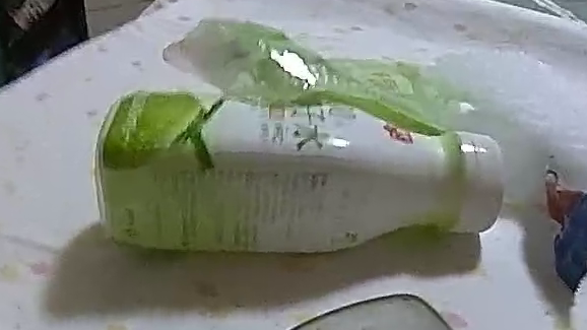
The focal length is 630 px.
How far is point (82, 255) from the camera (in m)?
0.238
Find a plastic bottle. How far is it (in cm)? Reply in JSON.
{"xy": [192, 174], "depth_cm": 20.6}
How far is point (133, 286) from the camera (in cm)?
22.6
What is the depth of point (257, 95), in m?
0.233
